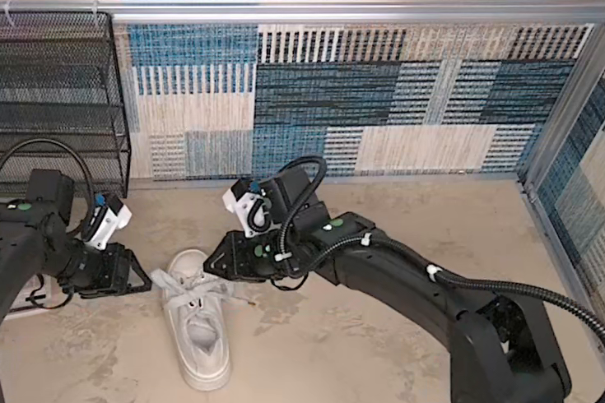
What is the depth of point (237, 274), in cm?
83.5
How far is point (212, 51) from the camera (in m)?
1.050
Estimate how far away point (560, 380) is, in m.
0.576
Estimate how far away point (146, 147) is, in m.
1.195
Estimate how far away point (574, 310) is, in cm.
49.7
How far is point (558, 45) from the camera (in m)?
1.052
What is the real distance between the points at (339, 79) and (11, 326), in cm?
69.9
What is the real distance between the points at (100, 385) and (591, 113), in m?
0.945
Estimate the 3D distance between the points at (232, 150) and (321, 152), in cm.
17.6
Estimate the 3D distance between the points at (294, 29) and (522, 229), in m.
0.559
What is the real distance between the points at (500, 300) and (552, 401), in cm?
10.3
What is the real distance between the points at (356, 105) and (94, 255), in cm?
58.9
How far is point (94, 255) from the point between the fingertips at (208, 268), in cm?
19.0
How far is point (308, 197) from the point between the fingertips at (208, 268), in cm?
22.9
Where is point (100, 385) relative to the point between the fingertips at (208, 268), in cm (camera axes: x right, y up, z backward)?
-16.7, -18.2, -2.4
